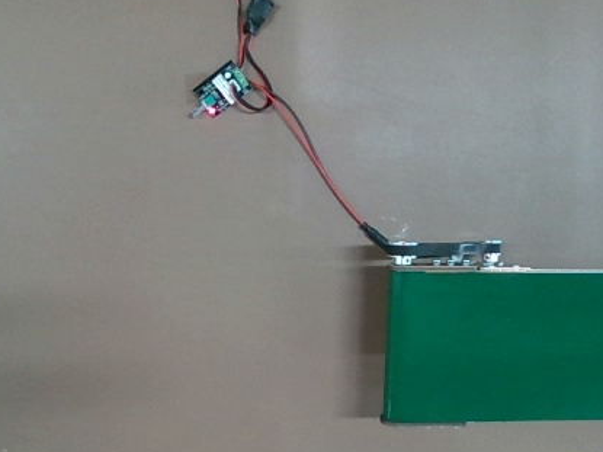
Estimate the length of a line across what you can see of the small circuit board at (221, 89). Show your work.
Actual size ≈ 6.3 cm
Edges: (191, 113), (242, 74)
Size in the image = √((242 - 191)² + (113 - 74)²) = 64 px
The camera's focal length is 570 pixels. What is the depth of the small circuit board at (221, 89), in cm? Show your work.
Depth = focal length · actual size / size in the image = 570 · 6.3 / 64 = 56.1 cm
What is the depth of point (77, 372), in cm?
60.4
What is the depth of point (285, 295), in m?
0.601
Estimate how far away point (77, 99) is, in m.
0.569
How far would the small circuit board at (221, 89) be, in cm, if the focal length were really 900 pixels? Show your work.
Depth = focal length · actual size / size in the image = 900 · 6.3 / 64 = 88.6 cm
